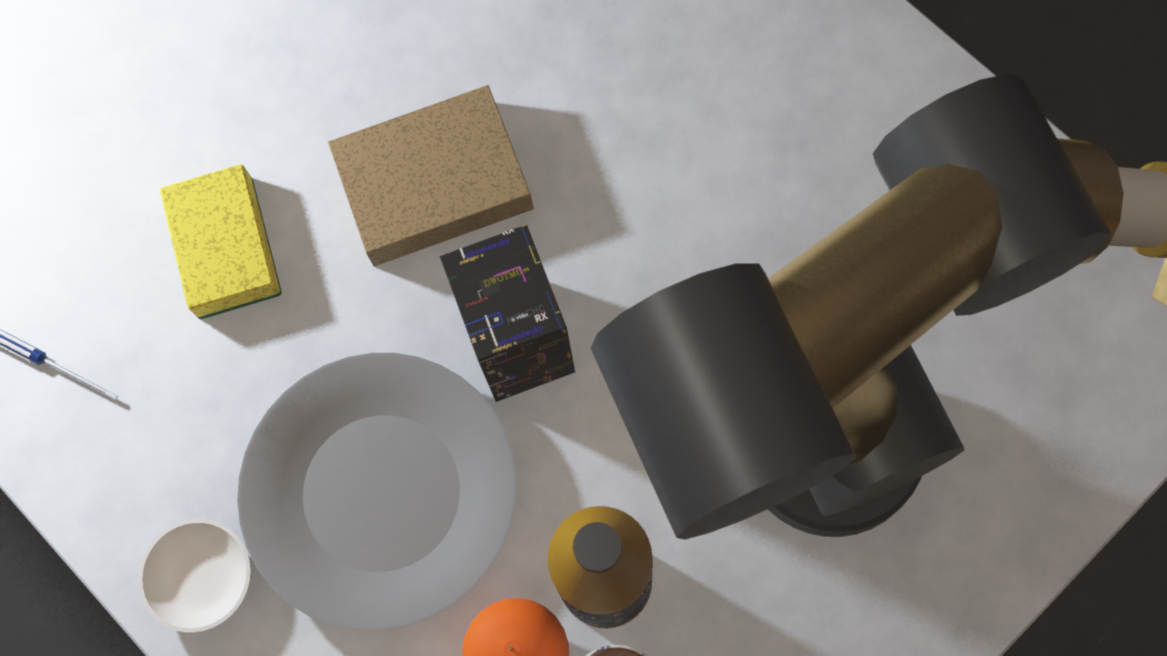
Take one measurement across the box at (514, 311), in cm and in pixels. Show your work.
Real span ≈ 6.5 cm
Opposite edges: (466, 329), (554, 297)
Span in the image = √((554 − 466)² + (329 − 297)²) = 94 px
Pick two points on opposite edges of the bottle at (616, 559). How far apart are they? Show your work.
Real span ≈ 6.7 cm
Opposite edges: (557, 589), (650, 543)
Span in the image = √((650 − 557)² + (589 − 543)²) = 104 px
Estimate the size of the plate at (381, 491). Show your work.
Real span ≈ 20.8 cm
Opposite edges: (238, 491), (516, 491)
Span in the image = 516 − 238 = 278 px
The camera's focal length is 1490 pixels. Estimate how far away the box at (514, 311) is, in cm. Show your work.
Depth = focal length × real span / span in the image = 1490 × 6.5 / 94 = 103.0 cm
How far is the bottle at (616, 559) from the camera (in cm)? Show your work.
Depth = focal length × real span / span in the image = 1490 × 6.7 / 104 = 96.0 cm
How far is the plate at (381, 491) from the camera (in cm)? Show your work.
Depth = focal length × real span / span in the image = 1490 × 20.8 / 278 = 111.5 cm
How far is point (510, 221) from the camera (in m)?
1.187
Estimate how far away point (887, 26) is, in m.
1.220
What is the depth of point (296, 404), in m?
1.134
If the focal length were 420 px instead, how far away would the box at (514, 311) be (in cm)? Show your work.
Depth = focal length × real span / span in the image = 420 × 6.5 / 94 = 29.0 cm
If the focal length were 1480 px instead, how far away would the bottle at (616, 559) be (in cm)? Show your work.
Depth = focal length × real span / span in the image = 1480 × 6.7 / 104 = 95.3 cm
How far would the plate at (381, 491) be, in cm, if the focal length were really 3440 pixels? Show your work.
Depth = focal length × real span / span in the image = 3440 × 20.8 / 278 = 257.4 cm
